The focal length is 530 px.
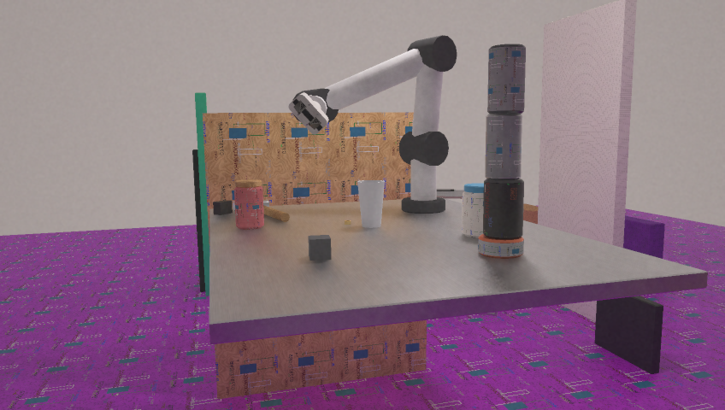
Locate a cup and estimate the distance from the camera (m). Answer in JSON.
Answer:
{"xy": [371, 202], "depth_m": 1.316}

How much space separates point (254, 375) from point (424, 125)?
1.127 m

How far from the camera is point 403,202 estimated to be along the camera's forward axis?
1.585m

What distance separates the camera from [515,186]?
3.214 feet

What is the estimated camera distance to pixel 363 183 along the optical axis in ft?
4.301

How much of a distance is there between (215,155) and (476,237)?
1034 millimetres

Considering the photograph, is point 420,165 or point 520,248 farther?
point 420,165

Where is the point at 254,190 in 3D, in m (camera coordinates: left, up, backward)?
(0.266, 0.035, -1.314)

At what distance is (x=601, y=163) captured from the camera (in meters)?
2.581

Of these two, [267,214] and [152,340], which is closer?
[267,214]

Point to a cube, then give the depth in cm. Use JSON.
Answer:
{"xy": [320, 247], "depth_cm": 100.0}

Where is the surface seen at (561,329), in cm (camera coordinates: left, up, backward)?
(-96.5, -60.4, -259.6)

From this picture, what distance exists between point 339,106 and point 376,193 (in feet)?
1.262

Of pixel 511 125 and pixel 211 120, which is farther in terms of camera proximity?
pixel 211 120

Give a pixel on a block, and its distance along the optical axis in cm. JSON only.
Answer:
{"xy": [222, 207], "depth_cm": 157.2}

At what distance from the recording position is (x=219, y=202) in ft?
5.160

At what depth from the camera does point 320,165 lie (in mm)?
1947

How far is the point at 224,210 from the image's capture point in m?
1.579

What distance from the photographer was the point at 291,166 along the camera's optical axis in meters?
1.918

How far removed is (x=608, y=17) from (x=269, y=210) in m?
1.934

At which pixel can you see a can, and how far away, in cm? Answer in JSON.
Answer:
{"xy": [503, 208], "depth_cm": 98.5}
